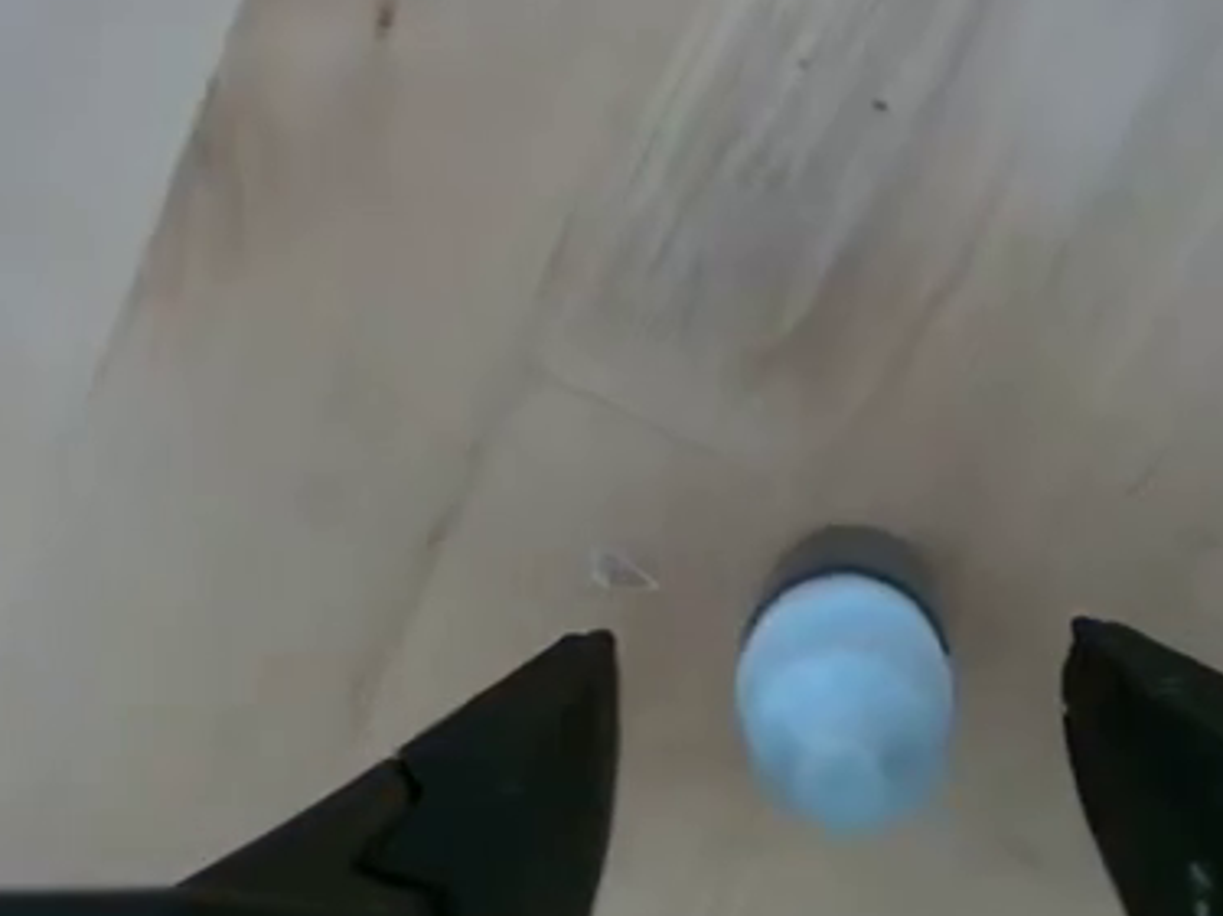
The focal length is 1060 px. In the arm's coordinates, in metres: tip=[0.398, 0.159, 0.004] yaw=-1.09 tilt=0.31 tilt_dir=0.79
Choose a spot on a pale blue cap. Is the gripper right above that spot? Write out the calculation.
Pale blue cap: pixel (846, 725)
Where the gripper would land: (834, 652)
Gap right in the picture ≈ 0.002 m
Gap up in the picture ≈ -0.001 m
Picture right, in the arm's axes = (cos(yaw), sin(yaw)) = (cos(-1.09), sin(-1.09)) = (0.462, -0.887)
Picture up, in the arm's axes = (-sin(yaw), cos(yaw)) = (0.887, 0.462)
Move = gap right × picture right + gap up × picture up = 0.002 × (0.462, -0.887) + (-0.001) × (0.887, 0.462) = (0.000, -0.002) m
Target = tip + move = (0.398, 0.159) + (0.000, -0.002) = (0.398, 0.157) m
Length of the move = √(0.000² + (-0.002)²) = 0.002 m
Lined up (within 0.02 m)? 0.002 < 0.02, so yes
